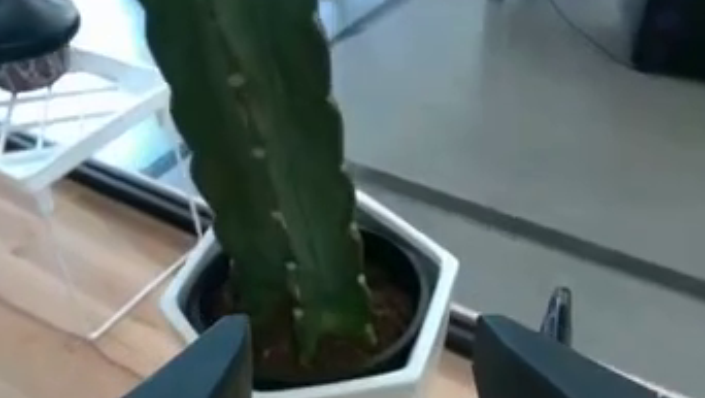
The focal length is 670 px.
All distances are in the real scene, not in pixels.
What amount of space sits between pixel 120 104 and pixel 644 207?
177.6 centimetres

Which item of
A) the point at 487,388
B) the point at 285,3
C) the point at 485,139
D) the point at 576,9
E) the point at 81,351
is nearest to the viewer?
the point at 487,388

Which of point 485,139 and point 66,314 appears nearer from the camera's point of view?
point 66,314

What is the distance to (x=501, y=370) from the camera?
95 millimetres

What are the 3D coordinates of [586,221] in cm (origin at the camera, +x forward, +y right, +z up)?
(187.7, 64.0, -6.4)

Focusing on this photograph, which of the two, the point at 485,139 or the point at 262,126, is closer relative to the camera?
the point at 262,126

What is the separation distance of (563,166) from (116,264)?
1.760 meters

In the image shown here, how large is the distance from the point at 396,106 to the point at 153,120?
5.693 ft

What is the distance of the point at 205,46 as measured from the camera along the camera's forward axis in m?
0.227

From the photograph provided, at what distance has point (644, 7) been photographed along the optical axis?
7.803 feet

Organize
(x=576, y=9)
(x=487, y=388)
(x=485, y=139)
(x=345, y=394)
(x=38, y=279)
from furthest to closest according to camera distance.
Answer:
(x=576, y=9)
(x=485, y=139)
(x=38, y=279)
(x=345, y=394)
(x=487, y=388)

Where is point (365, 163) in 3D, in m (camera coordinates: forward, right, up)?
(2.102, 0.038, 0.107)

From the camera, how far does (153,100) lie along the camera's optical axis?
1.419ft

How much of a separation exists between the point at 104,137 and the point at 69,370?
0.169 metres

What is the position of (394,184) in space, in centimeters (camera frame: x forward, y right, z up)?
(201.4, 12.2, 4.1)

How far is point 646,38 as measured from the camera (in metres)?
2.424

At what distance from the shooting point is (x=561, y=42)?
2.697 m

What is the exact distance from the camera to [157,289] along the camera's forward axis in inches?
20.06

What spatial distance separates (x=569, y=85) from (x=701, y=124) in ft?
1.462

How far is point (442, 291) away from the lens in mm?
319

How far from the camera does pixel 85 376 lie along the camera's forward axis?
0.446m

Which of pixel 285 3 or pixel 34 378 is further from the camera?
pixel 34 378

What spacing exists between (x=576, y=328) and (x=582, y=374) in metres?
1.587
